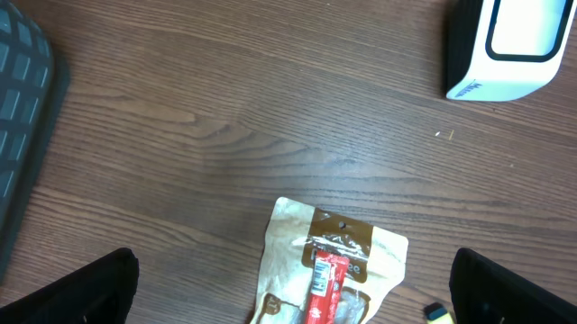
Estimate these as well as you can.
The real-world distance between the spot at (421, 230) and the spot at (372, 57) is approximately 208 mm.
The spot at (353, 283) lies at roughly 300 mm from the camera.
The spot at (421, 230) appears at a camera distance of 332 mm.
Of the spot at (452, 265) and the spot at (230, 142), the camera is closer to the spot at (452, 265).
The actual distance between the spot at (230, 142) and the spot at (392, 50) is close to 216 mm.
The camera is separated from the spot at (392, 50) by 340 mm.
The distance between the lens and the spot at (372, 57) is 339 mm.
The photo places the spot at (551, 184) at a depth of 338 mm.
